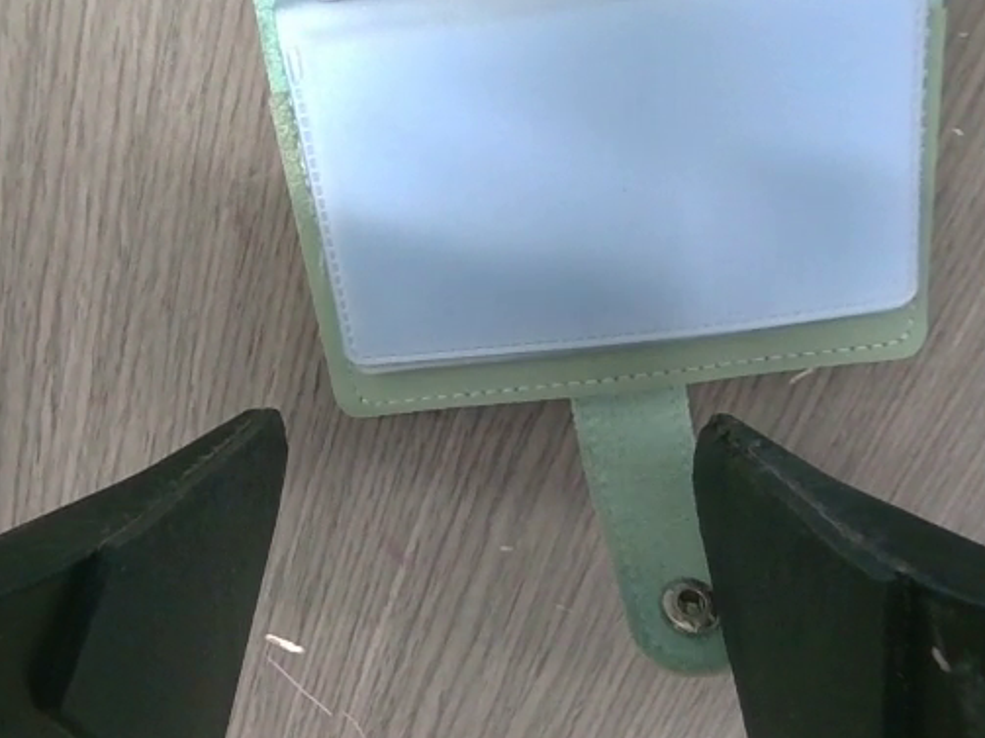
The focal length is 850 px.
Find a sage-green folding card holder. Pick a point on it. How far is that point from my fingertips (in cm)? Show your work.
Where the fingertips would meet: at (481, 430), depth ≈ 14.9 cm
Sage-green folding card holder: at (604, 120), depth ≈ 12.6 cm
Forward = object depth - fingertip depth = 12.6 - 14.9 = -2.3 cm
Right of the fingertips ≈ 1.9 cm
Down from the fingertips ≈ -4.9 cm
Straight-line distance = √(forward² + right² + down²) = √((-2.3)² + 1.9² + (-4.9)²) = 5.7 cm
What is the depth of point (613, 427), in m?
0.153
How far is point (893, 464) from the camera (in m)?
0.166
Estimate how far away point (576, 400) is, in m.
0.152
